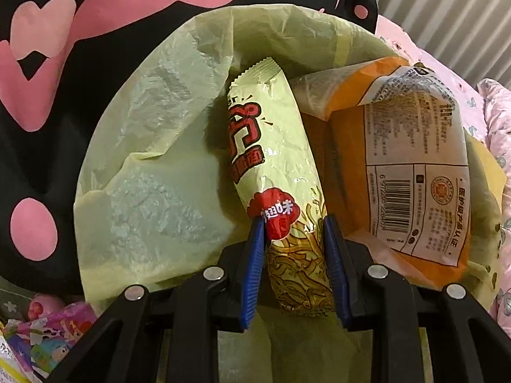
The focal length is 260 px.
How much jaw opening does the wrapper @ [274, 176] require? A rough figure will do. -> About 40 mm.
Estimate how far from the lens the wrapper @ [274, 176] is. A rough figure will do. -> About 124 mm.
